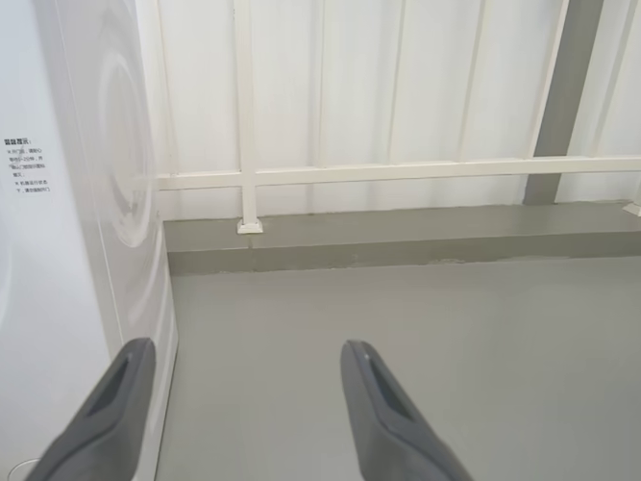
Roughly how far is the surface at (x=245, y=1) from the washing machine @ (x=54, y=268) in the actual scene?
86.1 centimetres.

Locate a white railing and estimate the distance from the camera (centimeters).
(x=244, y=75), 110.2 centimetres

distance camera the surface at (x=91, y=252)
40.5 centimetres.

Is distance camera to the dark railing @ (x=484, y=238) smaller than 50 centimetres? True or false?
Not in this picture.

